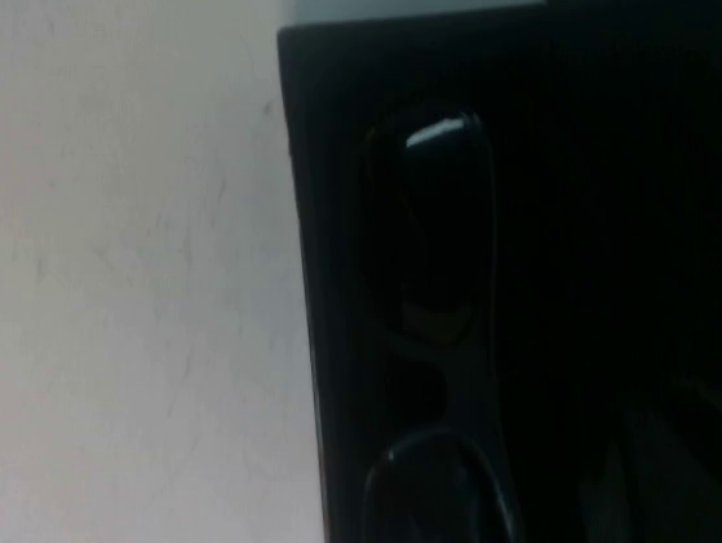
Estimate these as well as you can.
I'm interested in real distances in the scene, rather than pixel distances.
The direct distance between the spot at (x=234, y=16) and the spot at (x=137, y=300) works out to 0.081 m.
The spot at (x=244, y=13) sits 0.212 m from the camera.
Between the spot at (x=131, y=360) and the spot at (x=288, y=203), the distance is 0.060 m.
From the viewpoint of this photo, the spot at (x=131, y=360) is 0.210 m away.
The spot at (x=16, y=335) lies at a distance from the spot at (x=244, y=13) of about 0.107 m.
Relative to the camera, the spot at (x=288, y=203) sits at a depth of 0.211 m.
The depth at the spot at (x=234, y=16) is 0.212 m.
